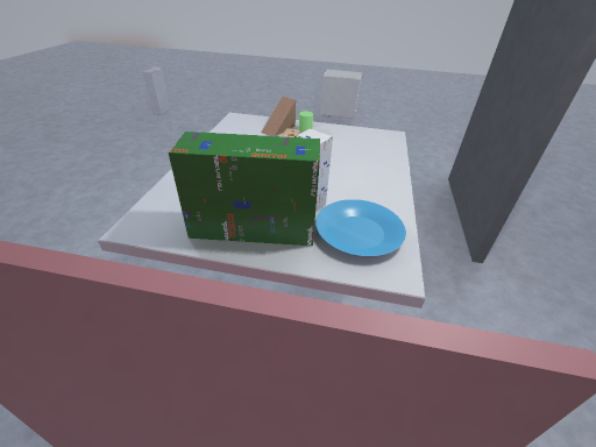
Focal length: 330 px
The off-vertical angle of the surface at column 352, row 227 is 90°.
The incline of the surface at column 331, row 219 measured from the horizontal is 24°.
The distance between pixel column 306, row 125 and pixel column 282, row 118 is 3 inches.
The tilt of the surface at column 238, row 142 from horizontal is 0°.
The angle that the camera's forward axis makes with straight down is 51°.
